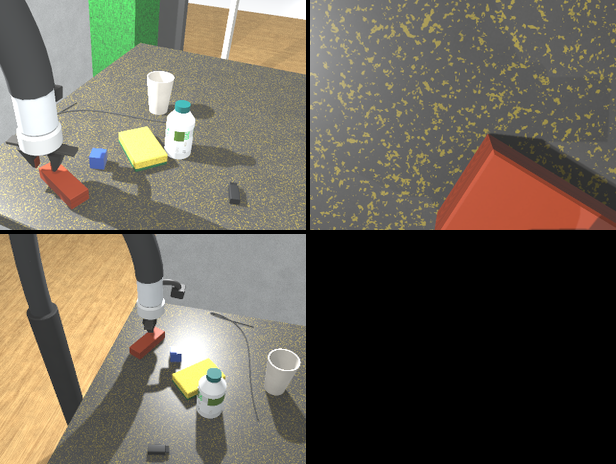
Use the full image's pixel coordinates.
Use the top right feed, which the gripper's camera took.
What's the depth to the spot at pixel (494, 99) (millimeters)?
Looks like 137 millimeters.
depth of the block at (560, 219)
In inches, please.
The block at (560, 219) sits about 4.6 inches away.
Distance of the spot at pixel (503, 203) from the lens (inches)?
Depth: 4.6 inches.
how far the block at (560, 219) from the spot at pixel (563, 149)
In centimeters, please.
Looks like 3.0 centimeters.
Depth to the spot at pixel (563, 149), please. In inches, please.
Around 5.5 inches.
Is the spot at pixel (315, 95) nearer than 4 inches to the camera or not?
no
